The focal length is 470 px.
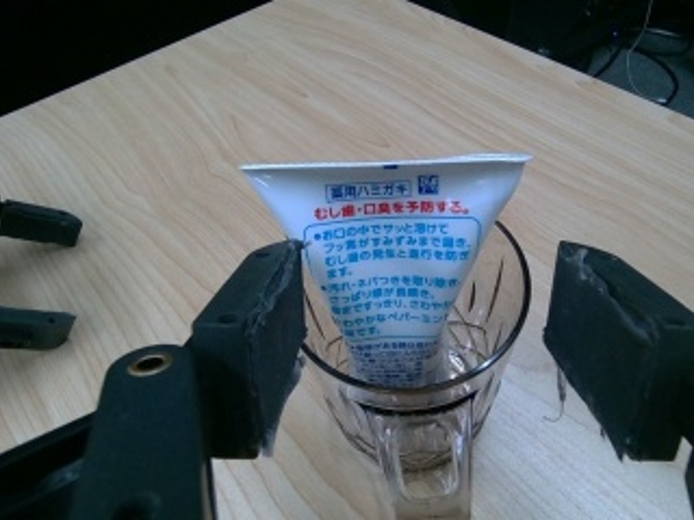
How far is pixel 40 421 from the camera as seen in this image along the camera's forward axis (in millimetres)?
246

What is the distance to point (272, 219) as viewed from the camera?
1.019 feet

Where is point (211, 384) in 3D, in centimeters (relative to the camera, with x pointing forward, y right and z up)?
(7.4, -2.0, -1.9)

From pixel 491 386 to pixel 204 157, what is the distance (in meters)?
0.285

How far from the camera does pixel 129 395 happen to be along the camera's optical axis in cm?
6.3

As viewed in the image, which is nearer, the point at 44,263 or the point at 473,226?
the point at 473,226

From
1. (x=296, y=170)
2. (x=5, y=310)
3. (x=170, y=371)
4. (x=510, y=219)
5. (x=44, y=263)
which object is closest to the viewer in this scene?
(x=170, y=371)

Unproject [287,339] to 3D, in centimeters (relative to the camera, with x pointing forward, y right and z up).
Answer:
(8.9, -1.1, -1.5)

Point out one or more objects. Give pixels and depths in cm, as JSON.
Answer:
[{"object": "white toothpaste tube", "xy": [397, 261], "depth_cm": 11.3}]

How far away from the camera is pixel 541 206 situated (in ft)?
0.948

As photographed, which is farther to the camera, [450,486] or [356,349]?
[450,486]

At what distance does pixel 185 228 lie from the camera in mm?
316

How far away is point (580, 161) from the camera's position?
309 mm

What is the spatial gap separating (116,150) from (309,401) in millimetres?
265

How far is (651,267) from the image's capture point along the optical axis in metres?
0.251

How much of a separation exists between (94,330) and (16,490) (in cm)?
23.3

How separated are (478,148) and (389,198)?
0.249 metres

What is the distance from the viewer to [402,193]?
10.5 cm
